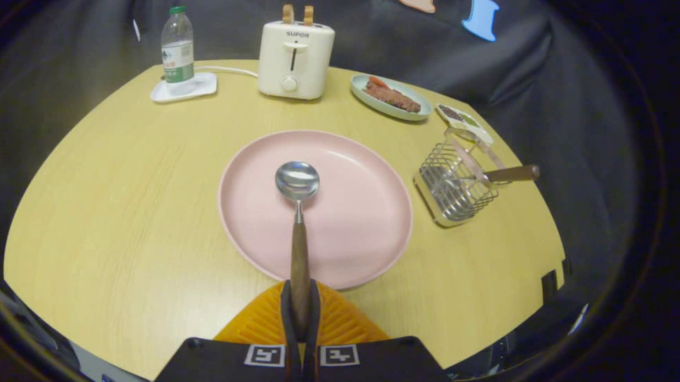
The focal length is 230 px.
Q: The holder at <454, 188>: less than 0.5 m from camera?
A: Yep
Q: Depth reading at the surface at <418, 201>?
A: 0.303 m
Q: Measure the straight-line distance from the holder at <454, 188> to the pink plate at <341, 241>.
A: 0.161 m
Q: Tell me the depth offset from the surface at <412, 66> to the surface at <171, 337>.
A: -0.578 m
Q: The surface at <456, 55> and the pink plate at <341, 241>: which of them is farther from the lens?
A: The surface at <456, 55>
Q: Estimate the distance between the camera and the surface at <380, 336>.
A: 0.081 m
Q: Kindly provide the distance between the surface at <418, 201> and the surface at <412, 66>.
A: 0.680 m
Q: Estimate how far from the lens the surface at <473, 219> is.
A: 0.313 m
